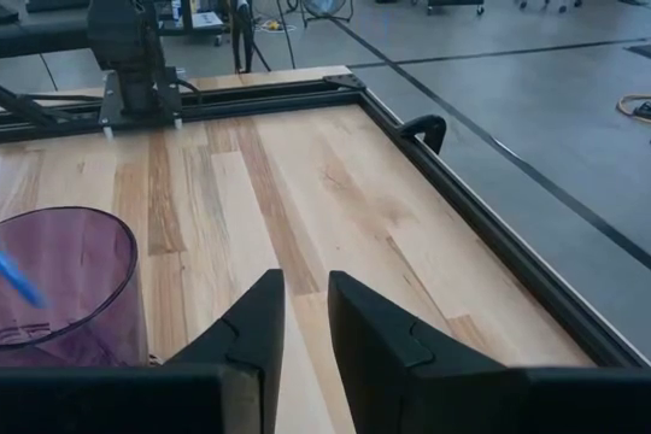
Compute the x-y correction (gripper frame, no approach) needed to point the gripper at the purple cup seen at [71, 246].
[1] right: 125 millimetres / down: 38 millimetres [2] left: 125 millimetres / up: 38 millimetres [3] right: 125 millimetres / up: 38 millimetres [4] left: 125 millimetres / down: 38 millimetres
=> 4
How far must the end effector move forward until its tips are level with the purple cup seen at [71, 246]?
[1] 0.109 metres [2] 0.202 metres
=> 1
